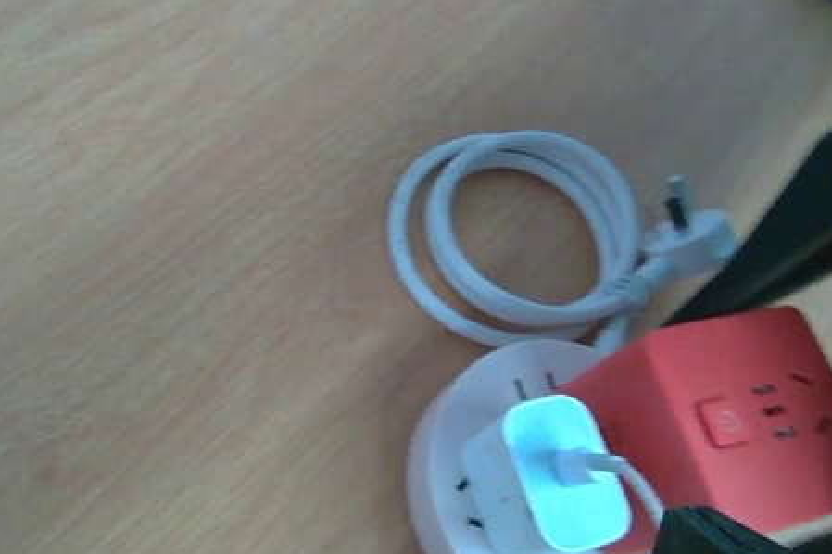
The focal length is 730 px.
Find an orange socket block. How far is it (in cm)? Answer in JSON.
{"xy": [732, 414], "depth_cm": 19.7}
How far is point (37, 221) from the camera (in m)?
0.288
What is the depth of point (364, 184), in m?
0.317
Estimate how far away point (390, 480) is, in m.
0.266
